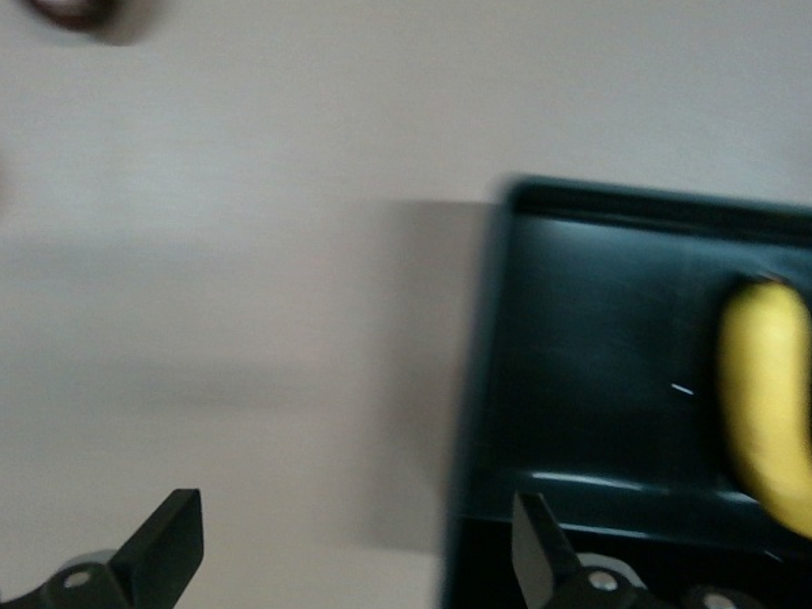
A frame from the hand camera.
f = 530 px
**With pixel x growing to the right, is the gripper's x-coordinate larger or smaller than the banana's in the camera image?
[A] smaller
[B] larger**
A

**Would the banana mostly fit inside a crop of the image's left half?
[A] yes
[B] no**
B

